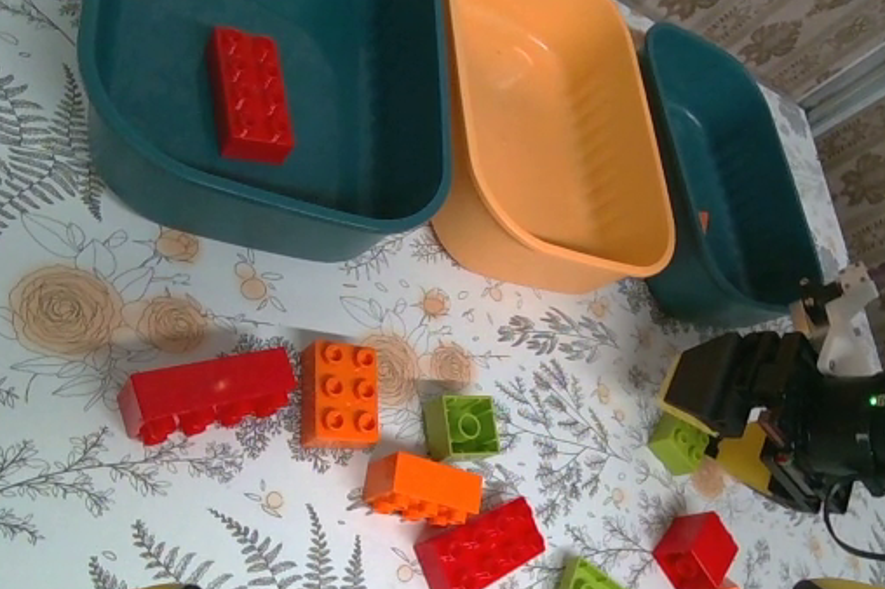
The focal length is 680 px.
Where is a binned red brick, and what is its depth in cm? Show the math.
Location: (251, 91)
Edges: (237, 30), (261, 162)
Span in pixels = √((261 − 237)² + (162 − 30)²) = 134 px
Real span ≈ 6.6 cm
Depth = focal length × real span / span in pixels = 680 × 6.6 / 134 = 33.5 cm
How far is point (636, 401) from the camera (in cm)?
47.0
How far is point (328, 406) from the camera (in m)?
0.31
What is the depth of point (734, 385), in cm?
39.0
